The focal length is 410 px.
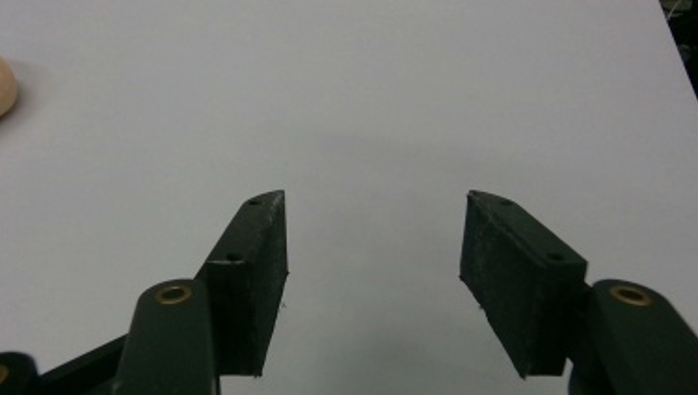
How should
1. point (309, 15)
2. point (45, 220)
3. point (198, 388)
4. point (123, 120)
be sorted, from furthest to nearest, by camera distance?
point (309, 15), point (123, 120), point (45, 220), point (198, 388)

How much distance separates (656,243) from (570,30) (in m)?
0.142

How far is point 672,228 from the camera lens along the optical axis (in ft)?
0.531

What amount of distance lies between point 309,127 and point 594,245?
0.126 metres

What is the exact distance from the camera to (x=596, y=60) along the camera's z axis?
0.223 metres

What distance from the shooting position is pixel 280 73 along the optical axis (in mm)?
207

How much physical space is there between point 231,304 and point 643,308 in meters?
0.066

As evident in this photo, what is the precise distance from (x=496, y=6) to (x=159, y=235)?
0.765 ft

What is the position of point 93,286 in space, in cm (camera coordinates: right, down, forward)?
(-8.9, 3.1, 13.8)

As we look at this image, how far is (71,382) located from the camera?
0.058 metres

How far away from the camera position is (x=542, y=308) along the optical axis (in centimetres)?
7.1

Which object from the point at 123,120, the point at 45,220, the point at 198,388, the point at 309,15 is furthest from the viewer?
the point at 309,15

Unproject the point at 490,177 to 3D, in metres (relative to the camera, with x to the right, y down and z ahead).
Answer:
(0.060, -0.008, 0.173)

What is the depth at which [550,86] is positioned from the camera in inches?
8.24

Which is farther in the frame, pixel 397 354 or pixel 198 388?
pixel 397 354

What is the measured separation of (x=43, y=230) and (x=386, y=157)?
13.8 cm

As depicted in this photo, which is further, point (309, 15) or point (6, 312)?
point (309, 15)

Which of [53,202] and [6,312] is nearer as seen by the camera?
[6,312]

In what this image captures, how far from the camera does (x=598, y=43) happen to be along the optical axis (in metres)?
0.232

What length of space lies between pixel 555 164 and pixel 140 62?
0.210 metres

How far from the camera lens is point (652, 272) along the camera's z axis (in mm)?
150

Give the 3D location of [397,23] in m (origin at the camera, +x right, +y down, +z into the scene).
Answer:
(0.028, -0.102, 0.237)

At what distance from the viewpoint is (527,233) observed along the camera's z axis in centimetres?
7.8
